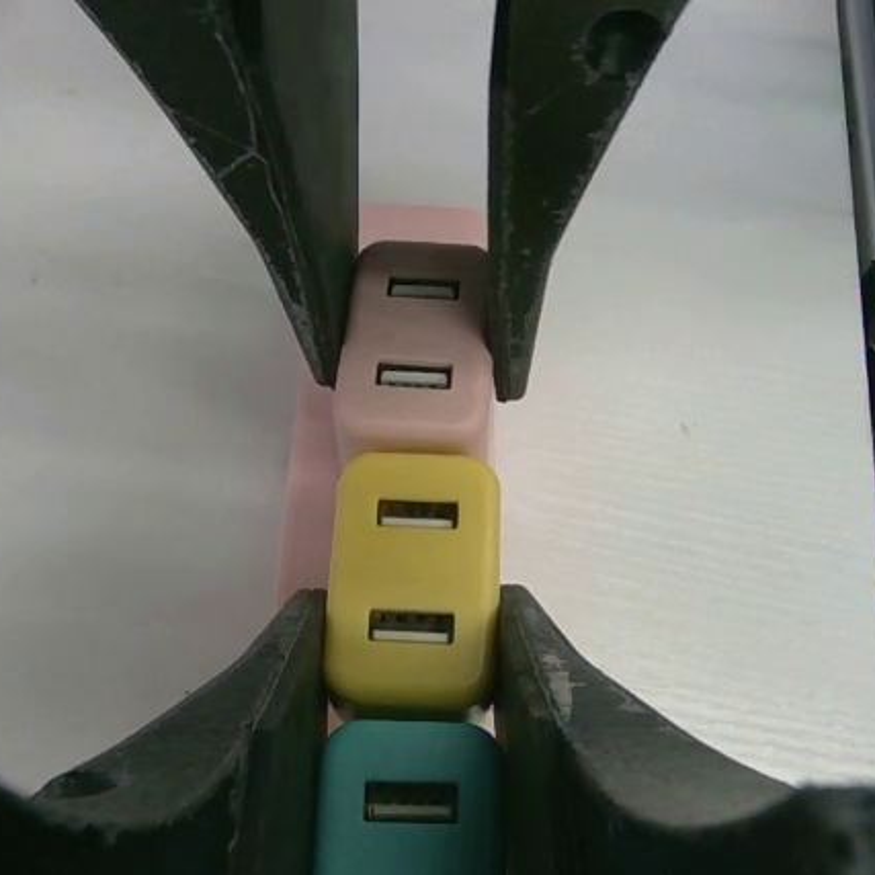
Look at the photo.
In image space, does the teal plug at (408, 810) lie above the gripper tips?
no
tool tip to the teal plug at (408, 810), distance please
1.6 in
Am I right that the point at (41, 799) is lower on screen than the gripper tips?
yes
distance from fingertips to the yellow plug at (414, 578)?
0.8 in
